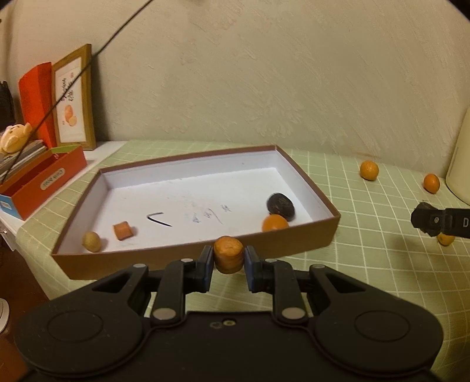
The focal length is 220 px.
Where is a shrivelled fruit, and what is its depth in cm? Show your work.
Location: (279, 204)
Edges: (267, 199), (294, 211)
Size in the image = √((294 − 267)² + (211 − 199)²) = 30 px
Real size ≈ 3.9 cm
Depth = focal length × real size ÷ size in the image = 220 × 3.9 ÷ 30 = 28.6 cm
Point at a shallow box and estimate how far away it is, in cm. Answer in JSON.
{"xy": [204, 197], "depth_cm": 33.4}
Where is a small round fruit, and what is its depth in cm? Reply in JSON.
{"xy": [369, 169], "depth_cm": 34.7}
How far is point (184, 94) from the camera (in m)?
0.50
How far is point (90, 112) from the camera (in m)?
0.53
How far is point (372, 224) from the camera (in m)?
0.27
